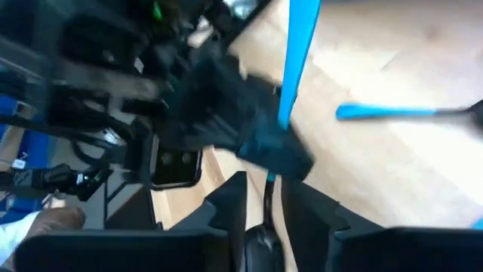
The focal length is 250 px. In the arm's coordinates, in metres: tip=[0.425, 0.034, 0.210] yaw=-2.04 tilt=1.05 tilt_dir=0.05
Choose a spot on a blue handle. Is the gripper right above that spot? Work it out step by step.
Blue handle: pixel (351, 110)
Going straight down, the gripper lands at: (387, 229)
Offset right in the image ≈ -0.004 m
Offset up in the image ≈ 0.146 m
Image right, in the arm's axes = (cos(yaw), sin(yaw)) = (cos(-2.04), sin(-2.04)) = (-0.452, -0.892)
Image up, in the arm's axes = (-sin(yaw), cos(yaw)) = (0.892, -0.452)
Move = offset right * image right + offset up * image up = -0.004 * (-0.452, -0.892) + 0.146 * (0.892, -0.452) = (0.132, -0.062) m
Target = tip + move = (0.425, 0.034) + (0.132, -0.062) = (0.557, -0.028) m
Distance to move = sqrt(0.132^2 + (-0.062)^2) = 0.146 m
Lined up (within 0.02 m)? 0.146 >= 0.02, so no
